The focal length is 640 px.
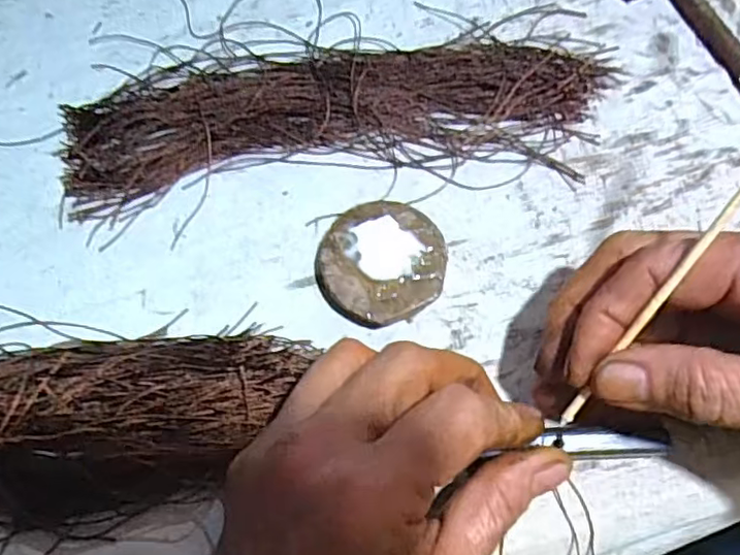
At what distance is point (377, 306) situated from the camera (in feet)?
0.776

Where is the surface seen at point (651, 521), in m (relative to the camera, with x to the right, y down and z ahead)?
(0.097, 0.084, 0.219)

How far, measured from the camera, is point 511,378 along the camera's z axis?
0.235m

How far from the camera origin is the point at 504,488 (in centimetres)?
19.7

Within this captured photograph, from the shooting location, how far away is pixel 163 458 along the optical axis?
8.78 inches

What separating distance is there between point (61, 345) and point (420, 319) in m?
0.139

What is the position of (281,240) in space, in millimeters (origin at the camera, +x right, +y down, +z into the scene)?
(-36, -15, 260)

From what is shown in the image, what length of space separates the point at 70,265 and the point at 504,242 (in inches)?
6.97

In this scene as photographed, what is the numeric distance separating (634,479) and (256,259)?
0.529 ft

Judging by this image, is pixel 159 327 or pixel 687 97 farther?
pixel 687 97

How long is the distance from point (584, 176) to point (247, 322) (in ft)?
0.490

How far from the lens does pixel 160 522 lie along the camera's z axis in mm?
222

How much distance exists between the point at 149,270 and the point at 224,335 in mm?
46

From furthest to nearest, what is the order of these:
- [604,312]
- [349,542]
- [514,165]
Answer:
[514,165]
[604,312]
[349,542]

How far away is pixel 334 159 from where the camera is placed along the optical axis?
0.272 meters

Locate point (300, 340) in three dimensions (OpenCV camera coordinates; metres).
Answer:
(-0.026, 0.024, 0.241)

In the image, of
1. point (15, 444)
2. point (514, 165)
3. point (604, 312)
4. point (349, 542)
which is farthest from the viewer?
point (514, 165)

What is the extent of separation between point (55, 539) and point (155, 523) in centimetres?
3.4

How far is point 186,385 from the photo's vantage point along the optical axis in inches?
9.11

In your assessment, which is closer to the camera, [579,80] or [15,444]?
[15,444]

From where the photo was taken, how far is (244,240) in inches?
10.25

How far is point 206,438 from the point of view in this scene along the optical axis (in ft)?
0.732
